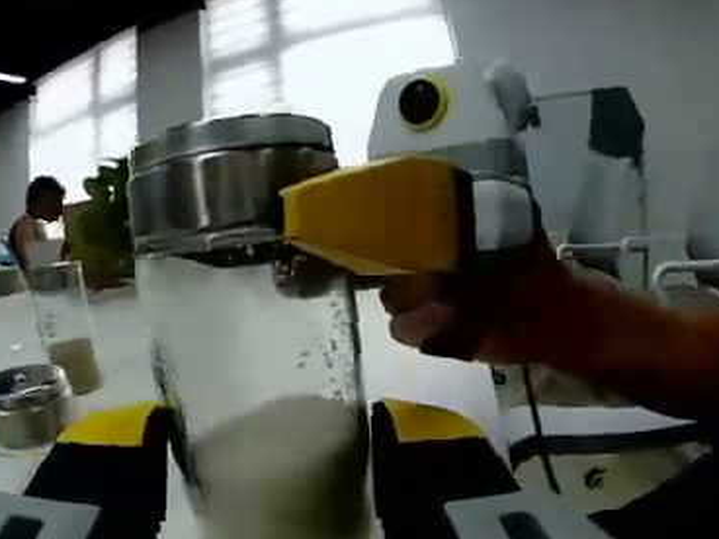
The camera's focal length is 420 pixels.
Which is at a greater distance from the camera, the point at (x=481, y=10) or the point at (x=337, y=286)? -> point at (x=481, y=10)
Compare the point at (x=49, y=280) with the point at (x=94, y=153): which one is closer to the camera? -> point at (x=49, y=280)
Farther one, the point at (x=296, y=12) or the point at (x=428, y=188)? -> point at (x=296, y=12)
the depth at the point at (x=172, y=389) (millimeters)? Roughly is fine. -> 84
How much distance lies between the point at (x=49, y=280) and the point at (x=337, y=286), point to point (millimeters)? Roughly is fine. -> 324
what is distance between the point at (x=172, y=389) and the point at (x=94, y=153)
(Unit: millimeters) Roughly is fine. -> 3691
